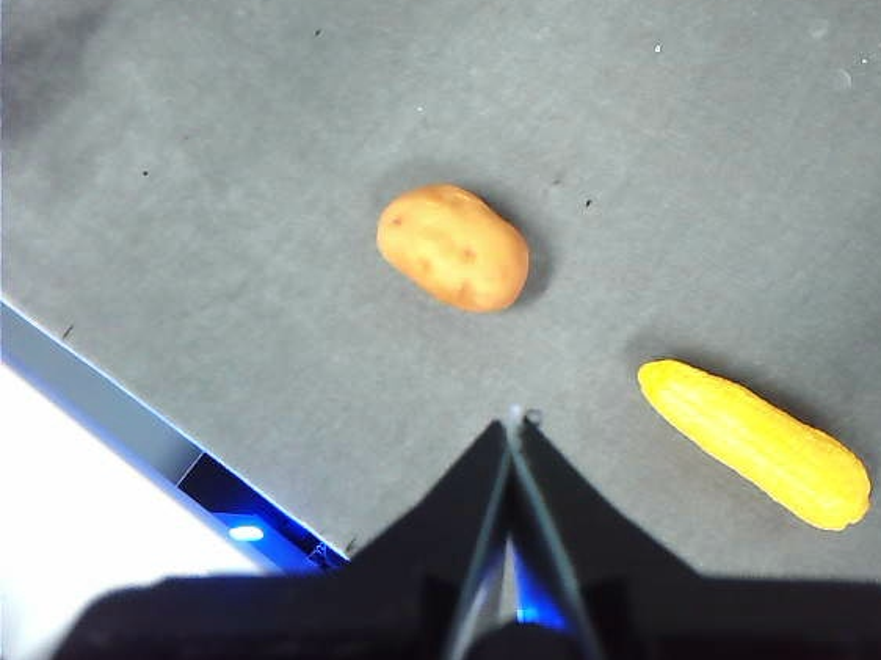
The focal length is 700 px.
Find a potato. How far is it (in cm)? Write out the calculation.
Pixel: (441, 235)
Edges: (393, 200), (519, 294)
Apparent size = √((519 - 393)² + (294 - 200)²) = 157 px
Actual size ≈ 8.9 cm
Distance from the camera = focal length · actual size / apparent size = 700 · 8.9 / 157 = 39.7 cm
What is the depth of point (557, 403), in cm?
41.8
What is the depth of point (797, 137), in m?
0.448
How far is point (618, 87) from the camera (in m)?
0.459
